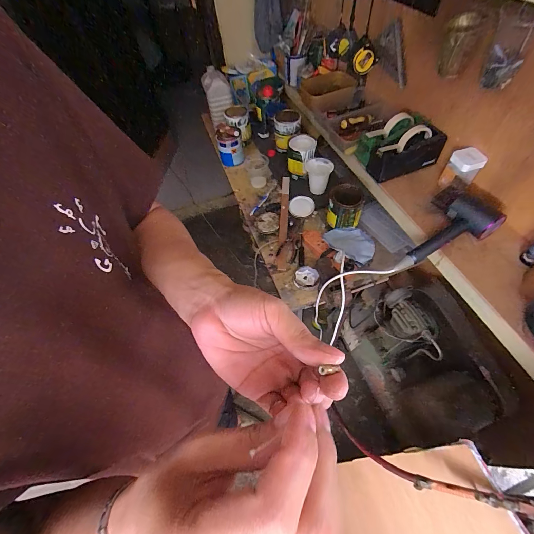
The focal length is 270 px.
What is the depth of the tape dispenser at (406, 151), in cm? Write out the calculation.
Opposite edges: (368, 174), (441, 131)
Real size: about 26.1 cm
Size in pixels = sqrt((441 - 368)^2 + (174 - 131)^2) = 85 px
Distance from the camera = focal length * real size / size in pixels = 270 * 26.1 / 85 = 82.9 cm
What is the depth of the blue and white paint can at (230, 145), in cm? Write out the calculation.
Opposite edges: (224, 124), (232, 167)
Real size: about 17.9 cm
Size in pixels = sqrt((232 - 224)^2 + (167 - 124)^2) = 44 px
Distance from the camera = focal length * real size / size in pixels = 270 * 17.9 / 44 = 109.8 cm
